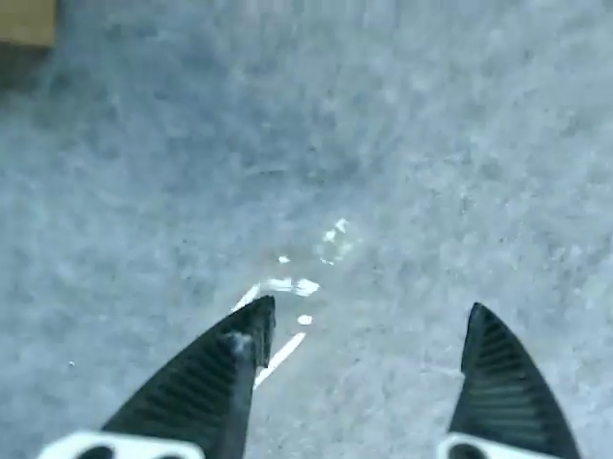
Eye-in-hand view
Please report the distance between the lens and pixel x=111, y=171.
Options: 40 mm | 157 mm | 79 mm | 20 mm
157 mm
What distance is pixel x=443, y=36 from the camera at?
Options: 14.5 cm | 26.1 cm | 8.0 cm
14.5 cm
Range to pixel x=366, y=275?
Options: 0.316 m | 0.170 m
0.170 m
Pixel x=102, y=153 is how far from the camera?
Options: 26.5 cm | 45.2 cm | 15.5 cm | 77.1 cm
15.5 cm
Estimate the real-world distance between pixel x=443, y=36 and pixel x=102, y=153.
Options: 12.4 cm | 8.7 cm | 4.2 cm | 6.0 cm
12.4 cm
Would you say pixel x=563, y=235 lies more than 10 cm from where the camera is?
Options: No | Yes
Yes
